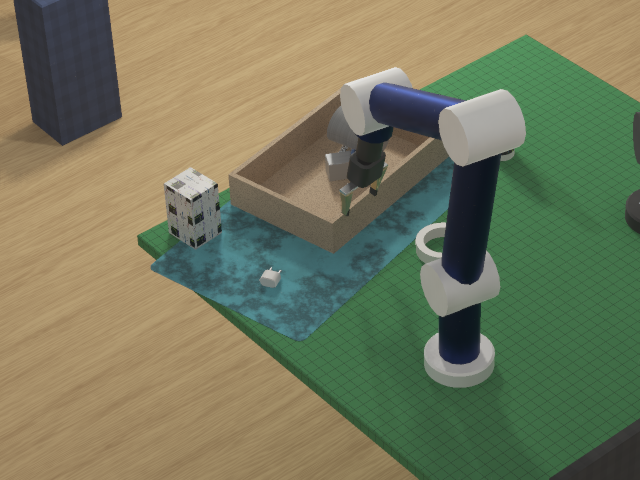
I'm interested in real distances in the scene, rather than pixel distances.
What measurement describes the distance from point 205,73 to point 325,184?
57.30 inches

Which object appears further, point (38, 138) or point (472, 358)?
point (38, 138)

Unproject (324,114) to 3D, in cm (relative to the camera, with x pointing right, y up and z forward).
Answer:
(0.9, 25.7, 411.6)

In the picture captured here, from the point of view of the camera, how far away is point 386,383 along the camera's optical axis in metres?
3.575

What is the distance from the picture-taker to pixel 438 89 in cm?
426.2

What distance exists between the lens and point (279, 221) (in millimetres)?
3911

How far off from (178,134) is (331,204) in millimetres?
1298

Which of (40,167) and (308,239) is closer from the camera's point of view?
(308,239)

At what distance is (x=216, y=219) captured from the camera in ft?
12.745

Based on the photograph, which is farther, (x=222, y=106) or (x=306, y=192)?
(x=222, y=106)

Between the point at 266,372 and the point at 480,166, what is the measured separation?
139.4 cm

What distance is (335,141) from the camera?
158.46 inches

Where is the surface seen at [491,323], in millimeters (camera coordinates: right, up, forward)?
(315, -153, 3687)

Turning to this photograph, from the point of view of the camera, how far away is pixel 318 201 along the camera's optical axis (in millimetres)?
3976

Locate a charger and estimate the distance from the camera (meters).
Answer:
(270, 278), 3.772 meters

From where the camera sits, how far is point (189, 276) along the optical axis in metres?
3.819

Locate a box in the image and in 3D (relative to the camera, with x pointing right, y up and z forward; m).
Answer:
[193,208], at (-0.241, 0.060, 3.818)

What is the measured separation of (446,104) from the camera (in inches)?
128.69

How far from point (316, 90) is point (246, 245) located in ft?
4.908
